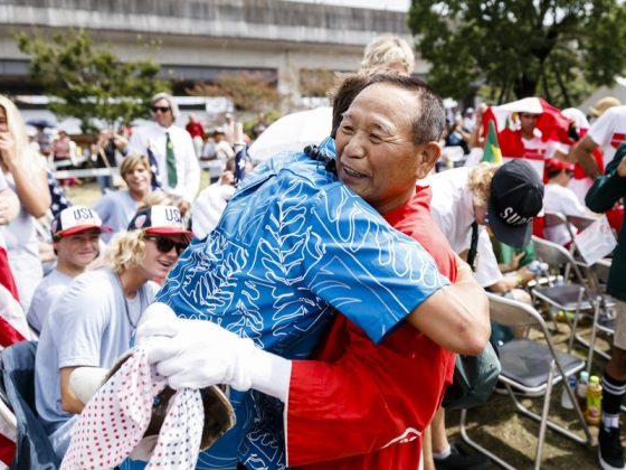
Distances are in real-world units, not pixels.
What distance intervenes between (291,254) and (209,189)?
1.71m

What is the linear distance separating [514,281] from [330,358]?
2.41m

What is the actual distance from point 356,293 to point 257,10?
28259 millimetres

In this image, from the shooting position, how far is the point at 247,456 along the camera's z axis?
4.44ft

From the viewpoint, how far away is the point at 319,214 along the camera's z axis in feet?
3.61

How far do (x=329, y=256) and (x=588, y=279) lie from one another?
407 centimetres

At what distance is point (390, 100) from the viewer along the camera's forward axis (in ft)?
3.96

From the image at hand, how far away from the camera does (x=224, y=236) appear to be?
124 centimetres

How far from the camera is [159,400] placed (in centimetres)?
119

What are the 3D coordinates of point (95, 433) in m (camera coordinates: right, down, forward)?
(-0.46, 0.42, 1.13)

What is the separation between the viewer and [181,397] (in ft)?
3.56

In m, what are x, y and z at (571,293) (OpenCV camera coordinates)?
(2.06, 0.47, 4.20)

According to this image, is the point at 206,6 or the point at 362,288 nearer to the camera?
the point at 362,288

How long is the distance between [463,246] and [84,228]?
2108mm

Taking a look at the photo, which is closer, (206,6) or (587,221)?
(587,221)

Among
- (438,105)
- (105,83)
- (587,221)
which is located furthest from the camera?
(105,83)

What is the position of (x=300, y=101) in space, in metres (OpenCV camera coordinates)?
(-0.65, -6.72, 26.73)

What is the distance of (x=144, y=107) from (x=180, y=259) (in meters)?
21.6

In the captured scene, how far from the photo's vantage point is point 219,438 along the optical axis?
130cm

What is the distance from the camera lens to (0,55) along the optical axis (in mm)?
23347

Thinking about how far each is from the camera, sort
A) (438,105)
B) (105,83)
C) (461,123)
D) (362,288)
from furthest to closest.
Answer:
(105,83), (461,123), (438,105), (362,288)

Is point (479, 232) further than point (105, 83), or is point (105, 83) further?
point (105, 83)

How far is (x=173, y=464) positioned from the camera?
42.0 inches
